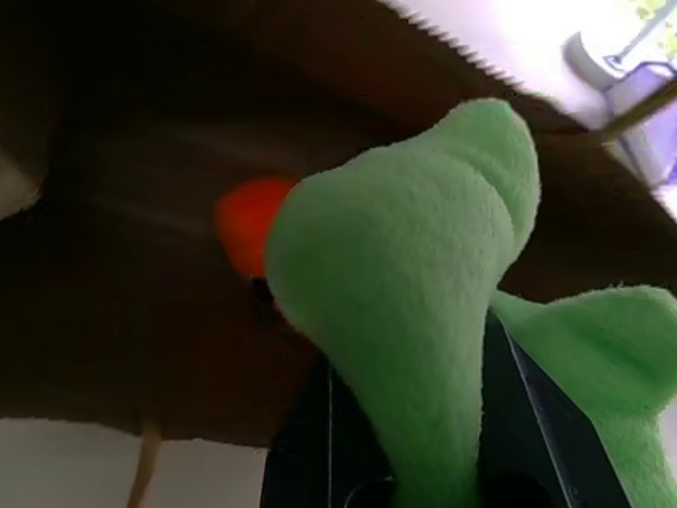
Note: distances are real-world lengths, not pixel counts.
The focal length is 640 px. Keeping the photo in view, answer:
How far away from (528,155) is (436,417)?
0.172 feet

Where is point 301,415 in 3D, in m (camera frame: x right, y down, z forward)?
(-0.004, 0.018, 0.068)

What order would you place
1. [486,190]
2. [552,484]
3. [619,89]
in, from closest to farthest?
[552,484] < [486,190] < [619,89]

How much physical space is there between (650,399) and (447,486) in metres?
0.052

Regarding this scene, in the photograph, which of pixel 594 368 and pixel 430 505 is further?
pixel 594 368

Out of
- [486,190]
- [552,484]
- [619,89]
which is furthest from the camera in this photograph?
[619,89]

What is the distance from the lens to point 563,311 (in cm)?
10.6

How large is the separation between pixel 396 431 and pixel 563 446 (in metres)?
0.017

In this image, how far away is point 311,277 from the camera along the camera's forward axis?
2.69 inches

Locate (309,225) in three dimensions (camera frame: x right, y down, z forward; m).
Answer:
(-0.003, -0.003, 0.070)

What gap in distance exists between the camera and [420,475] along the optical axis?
0.060 m

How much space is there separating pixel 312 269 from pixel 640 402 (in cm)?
5.9

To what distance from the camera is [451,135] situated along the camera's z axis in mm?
95

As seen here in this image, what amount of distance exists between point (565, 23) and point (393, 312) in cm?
64.6

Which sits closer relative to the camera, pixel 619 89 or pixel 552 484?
pixel 552 484

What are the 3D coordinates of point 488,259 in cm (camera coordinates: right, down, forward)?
(1.8, 0.1, 7.8)

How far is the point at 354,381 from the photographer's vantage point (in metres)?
0.066

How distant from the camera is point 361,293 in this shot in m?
0.066

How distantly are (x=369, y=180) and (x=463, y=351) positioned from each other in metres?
0.022

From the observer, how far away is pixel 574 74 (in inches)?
23.02

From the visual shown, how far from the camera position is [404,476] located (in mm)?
61

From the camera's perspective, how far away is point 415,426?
6.1 cm
